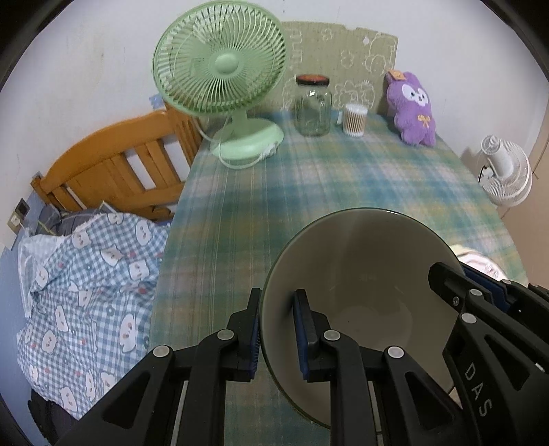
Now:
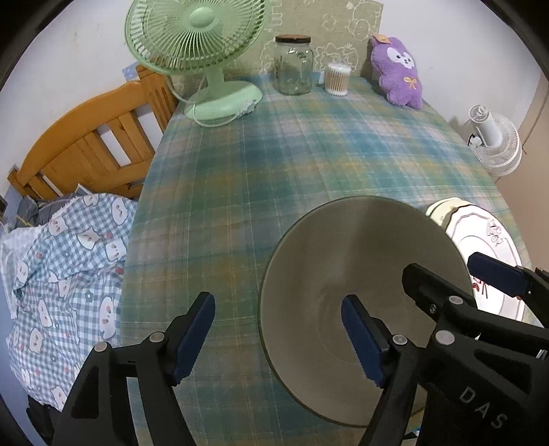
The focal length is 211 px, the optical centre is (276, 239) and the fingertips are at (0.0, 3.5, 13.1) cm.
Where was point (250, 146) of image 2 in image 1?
[271, 193]
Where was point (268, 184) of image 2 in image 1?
[287, 233]
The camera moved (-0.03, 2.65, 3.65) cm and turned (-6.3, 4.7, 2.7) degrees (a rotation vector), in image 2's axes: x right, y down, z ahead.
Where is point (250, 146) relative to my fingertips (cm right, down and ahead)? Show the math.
Same point in image 1: (271, 193)
Lens distortion: too large to triangulate
Estimated depth ≈ 29.5 cm
Right of the camera ≈ -4.0 cm
Down from the camera ≈ -14.0 cm
Offset = (right, down, depth) − fingertips = (-4.0, -14.0, 29.5) − (0.0, 3.5, 13.1) = (-4.0, -17.5, 16.4) cm
Between the fingers? no
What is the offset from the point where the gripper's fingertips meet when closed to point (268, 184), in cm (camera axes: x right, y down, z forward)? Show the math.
Same point in image 1: (287, 233)
Lens distortion: too large to triangulate
Estimated depth ≈ 25.7 cm
Right of the camera ≈ -1.0 cm
Down from the camera ≈ -6.9 cm
Offset = (right, down, depth) − fingertips = (-1.0, -6.9, 25.7) − (0.0, 3.5, 13.1) = (-1.0, -10.4, 12.6) cm
Between the fingers? no
